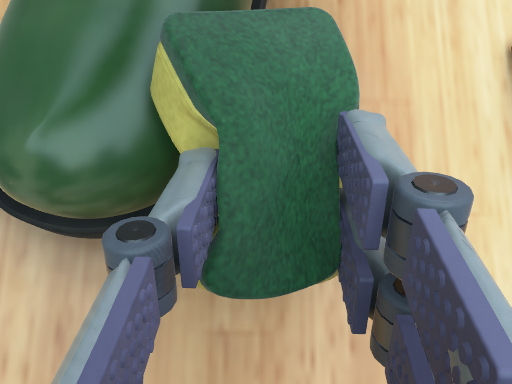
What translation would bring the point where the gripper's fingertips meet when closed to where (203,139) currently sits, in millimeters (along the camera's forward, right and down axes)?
(15, -23, -20)

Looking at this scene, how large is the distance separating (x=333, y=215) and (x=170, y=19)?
7.8cm

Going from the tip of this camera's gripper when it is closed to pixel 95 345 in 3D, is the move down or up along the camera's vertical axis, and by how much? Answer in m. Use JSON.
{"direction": "down", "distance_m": 0.021}

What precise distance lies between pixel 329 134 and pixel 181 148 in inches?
1.94

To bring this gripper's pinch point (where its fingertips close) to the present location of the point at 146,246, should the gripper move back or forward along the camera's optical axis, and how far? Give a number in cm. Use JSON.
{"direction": "back", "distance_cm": 3.8}

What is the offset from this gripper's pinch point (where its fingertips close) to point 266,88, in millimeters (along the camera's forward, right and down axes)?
(10, -3, -35)

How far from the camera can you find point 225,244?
0.124m

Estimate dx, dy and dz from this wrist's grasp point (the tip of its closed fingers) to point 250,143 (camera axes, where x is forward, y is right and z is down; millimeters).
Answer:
(1, -8, -17)

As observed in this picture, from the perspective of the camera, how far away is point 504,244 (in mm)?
213

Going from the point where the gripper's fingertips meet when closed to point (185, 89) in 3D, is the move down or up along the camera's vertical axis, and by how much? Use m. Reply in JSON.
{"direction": "up", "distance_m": 0.034}

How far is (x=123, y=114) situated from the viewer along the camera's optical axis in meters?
0.158

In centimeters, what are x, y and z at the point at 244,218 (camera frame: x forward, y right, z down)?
(12.7, -0.3, 0.8)

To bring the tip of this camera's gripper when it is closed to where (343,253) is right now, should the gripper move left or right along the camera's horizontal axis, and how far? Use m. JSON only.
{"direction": "right", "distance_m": 0.018}

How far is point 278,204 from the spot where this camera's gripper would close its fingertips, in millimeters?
4

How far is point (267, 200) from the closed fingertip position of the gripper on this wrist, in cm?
0.3

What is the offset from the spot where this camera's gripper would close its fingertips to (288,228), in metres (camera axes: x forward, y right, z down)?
(0.003, 0.003, 0.008)

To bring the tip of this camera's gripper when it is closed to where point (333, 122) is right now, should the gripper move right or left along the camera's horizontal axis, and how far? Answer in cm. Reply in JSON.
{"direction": "right", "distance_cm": 1.8}

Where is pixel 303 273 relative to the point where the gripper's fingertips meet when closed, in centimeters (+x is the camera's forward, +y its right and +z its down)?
(0.0, 0.8, 2.1)

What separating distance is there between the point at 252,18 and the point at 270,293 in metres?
0.091

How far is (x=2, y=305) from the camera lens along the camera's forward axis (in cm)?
18.9
